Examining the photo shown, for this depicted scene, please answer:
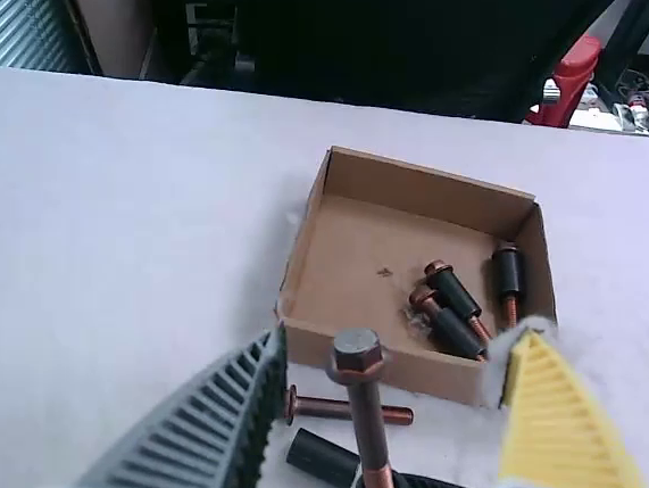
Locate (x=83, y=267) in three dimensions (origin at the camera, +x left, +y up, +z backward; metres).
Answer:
(0.156, -0.015, -0.331)

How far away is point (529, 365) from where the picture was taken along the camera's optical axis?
11.0 centimetres

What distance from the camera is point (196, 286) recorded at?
0.333 m

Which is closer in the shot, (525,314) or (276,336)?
(276,336)

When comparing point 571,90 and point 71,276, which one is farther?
point 571,90

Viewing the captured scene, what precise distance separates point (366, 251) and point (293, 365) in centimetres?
10.8

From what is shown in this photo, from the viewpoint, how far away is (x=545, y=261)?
0.335 metres

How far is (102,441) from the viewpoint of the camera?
0.259m

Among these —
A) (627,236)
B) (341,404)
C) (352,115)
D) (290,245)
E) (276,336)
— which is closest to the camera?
(276,336)

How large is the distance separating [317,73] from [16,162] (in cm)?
43.9

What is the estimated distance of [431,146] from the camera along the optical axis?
0.479 m

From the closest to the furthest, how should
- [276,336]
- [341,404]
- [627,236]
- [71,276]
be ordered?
1. [276,336]
2. [341,404]
3. [71,276]
4. [627,236]

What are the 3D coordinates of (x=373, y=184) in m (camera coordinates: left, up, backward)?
(-0.037, 0.045, -0.392)

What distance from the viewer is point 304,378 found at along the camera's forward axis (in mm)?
297

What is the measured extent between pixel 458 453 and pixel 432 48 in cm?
54.3

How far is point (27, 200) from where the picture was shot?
0.367 meters

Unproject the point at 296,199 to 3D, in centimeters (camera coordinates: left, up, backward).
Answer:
(2.3, 3.5, -40.5)

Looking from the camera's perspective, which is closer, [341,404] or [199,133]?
[341,404]

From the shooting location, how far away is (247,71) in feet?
2.572

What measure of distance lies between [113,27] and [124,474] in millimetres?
1414

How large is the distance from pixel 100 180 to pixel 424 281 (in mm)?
255

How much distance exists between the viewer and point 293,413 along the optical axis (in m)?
0.276

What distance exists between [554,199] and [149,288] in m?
0.336
